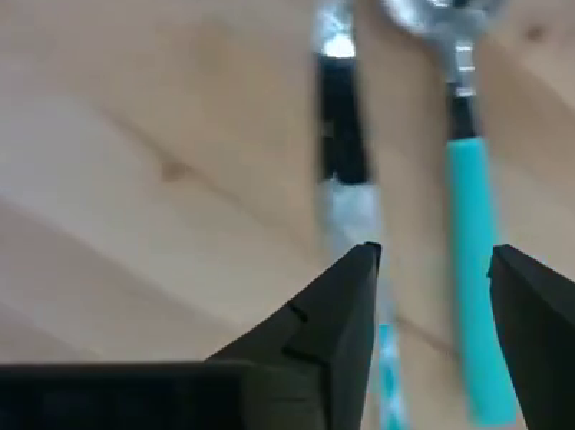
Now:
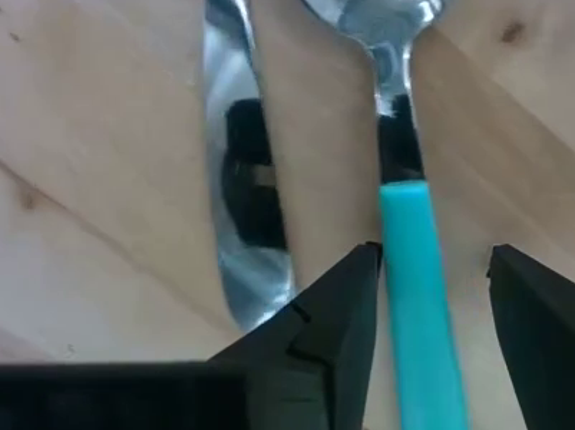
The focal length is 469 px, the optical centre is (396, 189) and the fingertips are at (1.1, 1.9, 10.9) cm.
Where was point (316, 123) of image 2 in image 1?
[396, 102]
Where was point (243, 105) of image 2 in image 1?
[339, 96]
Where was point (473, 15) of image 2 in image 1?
[506, 21]
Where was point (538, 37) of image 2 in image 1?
[554, 37]
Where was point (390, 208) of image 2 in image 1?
[455, 158]
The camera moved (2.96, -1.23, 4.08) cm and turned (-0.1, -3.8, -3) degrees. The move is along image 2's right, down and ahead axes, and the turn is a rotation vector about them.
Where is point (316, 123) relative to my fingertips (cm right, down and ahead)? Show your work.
Match in image 1: (396, 102)
Lens distortion: small
With the camera's turn undone = (396, 102) rotated by (0.1, 3.8, 3) degrees = (432, 102)
Parallax in x = 432 − 316 = 116 px
Pixels from centre = 432 − 396 = 36 px
Depth = (focal length × move right − pixels from centre × move ahead) ÷ parallax = (469 × 2.96 − 36 × 4.08) ÷ 116 = (1388.24 − 146.88) ÷ 116 = 1241.36 ÷ 116 = 10.7 cm
Right of the camera = (x − centre x) × depth ÷ focal length = (316 − 396) × 10.7 ÷ 469 = -1.8 cm
Down from the camera = (y − centre y) × depth ÷ focal length = (123 − 189) × 10.7 ÷ 469 = -1.5 cm
Offset = (right, down, depth) − fingertips = (-1.8, -1.5, 10.7) − (1.1, 1.9, 10.9) = (-2.9, -3.4, -0.2) cm
Would the fingertips close on that exact spot? no
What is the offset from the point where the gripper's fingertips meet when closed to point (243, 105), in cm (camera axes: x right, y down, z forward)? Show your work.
Match in image 1: (339, 96)
Lens distortion: small
With the camera's turn undone = (339, 96) rotated by (0.1, 3.8, 3) degrees = (375, 94)
Parallax in x = 375 − 243 = 132 px
Pixels from centre = 375 − 396 = -21 px
Depth = (focal length × move right − pixels from centre × move ahead) ÷ parallax = (469 × 2.96 − (-21) × 4.08) ÷ 132 = (1388.24 − (-85.68)) ÷ 132 = 1473.92 ÷ 132 = 11.2 cm
Right of the camera = (x − centre x) × depth ÷ focal length = (243 − 396) × 11.2 ÷ 469 = -3.7 cm
Down from the camera = (y − centre y) × depth ÷ focal length = (105 − 189) × 11.2 ÷ 469 = -2.0 cm
Offset = (right, down, depth) − fingertips = (-3.7, -2.0, 11.2) − (1.1, 1.9, 10.9) = (-4.8, -3.9, 0.3) cm
Would the fingertips close on that exact spot? no
